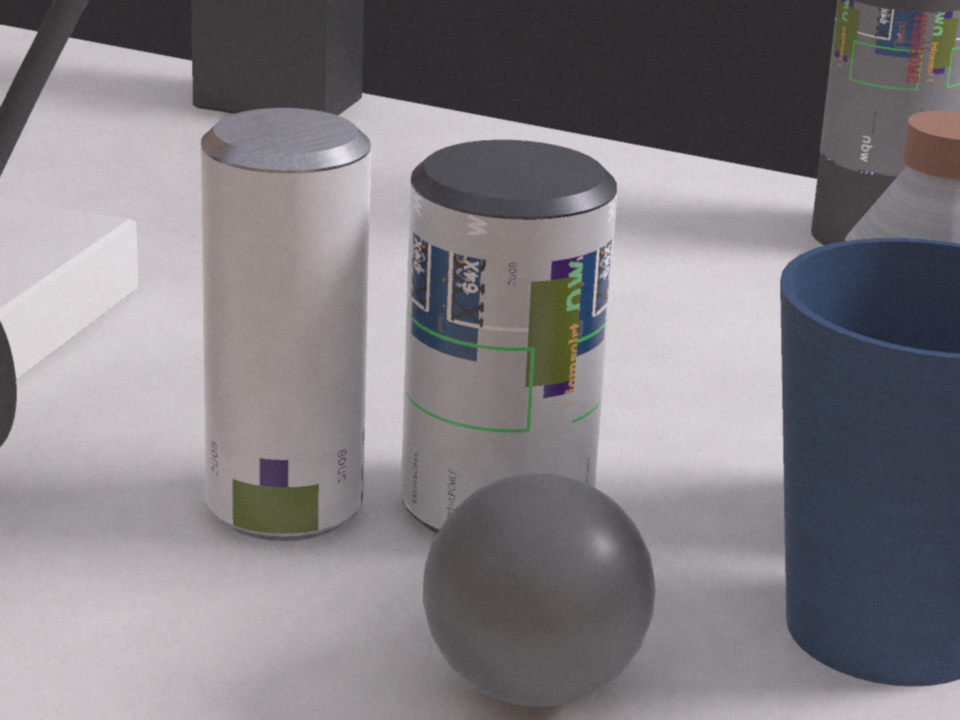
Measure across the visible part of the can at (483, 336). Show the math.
Real size ≈ 6.5 cm
Opposite edges: (405, 334), (605, 340)
Apparent size = √((605 - 405)² + (340 - 334)²) = 200 px
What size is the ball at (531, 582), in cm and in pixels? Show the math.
Real size ≈ 6.5 cm
Opposite edges: (456, 507), (621, 672)
Apparent size = √((621 - 456)² + (672 - 507)²) = 233 px
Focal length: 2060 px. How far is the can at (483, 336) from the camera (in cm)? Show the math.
Distance = focal length · real size / apparent size = 2060 · 6.5 / 200 = 67.0 cm
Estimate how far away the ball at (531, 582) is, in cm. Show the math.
Distance = focal length · real size / apparent size = 2060 · 6.5 / 233 = 57.5 cm
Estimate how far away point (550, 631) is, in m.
0.558
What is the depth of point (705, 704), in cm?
60.0
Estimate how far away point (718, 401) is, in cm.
78.9
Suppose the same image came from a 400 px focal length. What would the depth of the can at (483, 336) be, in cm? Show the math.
Distance = focal length · real size / apparent size = 400 · 6.5 / 200 = 13.0 cm
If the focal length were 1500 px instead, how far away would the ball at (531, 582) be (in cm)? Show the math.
Distance = focal length · real size / apparent size = 1500 · 6.5 / 233 = 41.8 cm
